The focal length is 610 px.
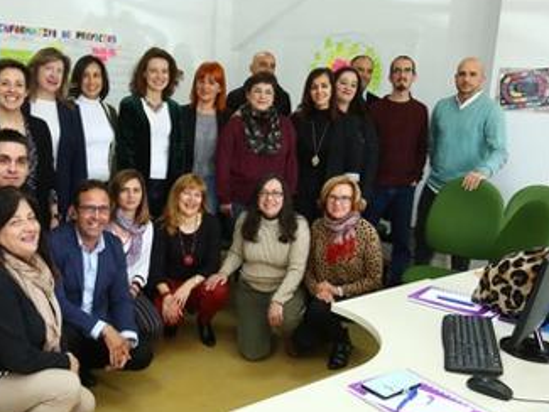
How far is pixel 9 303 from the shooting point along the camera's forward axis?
1918mm

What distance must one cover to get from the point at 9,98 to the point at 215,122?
1395 mm

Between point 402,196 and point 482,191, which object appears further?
point 402,196

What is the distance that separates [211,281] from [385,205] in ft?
4.94

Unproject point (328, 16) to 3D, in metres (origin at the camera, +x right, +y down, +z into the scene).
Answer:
(0.44, -1.61, 5.48)

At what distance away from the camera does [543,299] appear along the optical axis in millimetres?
1790

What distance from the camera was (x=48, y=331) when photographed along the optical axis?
2.11 meters

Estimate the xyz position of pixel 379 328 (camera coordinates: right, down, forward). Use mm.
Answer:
(336, 403, 2056)

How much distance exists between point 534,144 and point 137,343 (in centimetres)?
291

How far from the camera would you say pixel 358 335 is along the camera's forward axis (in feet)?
12.5

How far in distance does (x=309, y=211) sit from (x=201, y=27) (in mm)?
2972

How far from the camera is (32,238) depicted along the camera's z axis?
207 centimetres

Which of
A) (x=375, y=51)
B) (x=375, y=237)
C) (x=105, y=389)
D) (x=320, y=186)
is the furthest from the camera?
(x=375, y=51)

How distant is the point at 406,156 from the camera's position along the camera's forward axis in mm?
4179

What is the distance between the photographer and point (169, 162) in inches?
140

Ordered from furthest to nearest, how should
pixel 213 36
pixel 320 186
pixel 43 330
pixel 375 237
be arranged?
pixel 213 36, pixel 320 186, pixel 375 237, pixel 43 330

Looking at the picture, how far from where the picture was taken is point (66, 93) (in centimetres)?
318

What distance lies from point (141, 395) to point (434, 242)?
6.39 ft

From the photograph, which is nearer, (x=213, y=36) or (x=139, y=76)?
(x=139, y=76)

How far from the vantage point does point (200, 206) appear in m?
3.36

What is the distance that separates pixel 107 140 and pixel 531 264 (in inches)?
84.5

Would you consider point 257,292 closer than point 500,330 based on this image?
No

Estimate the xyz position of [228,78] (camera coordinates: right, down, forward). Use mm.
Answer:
(-491, -1322, 6489)
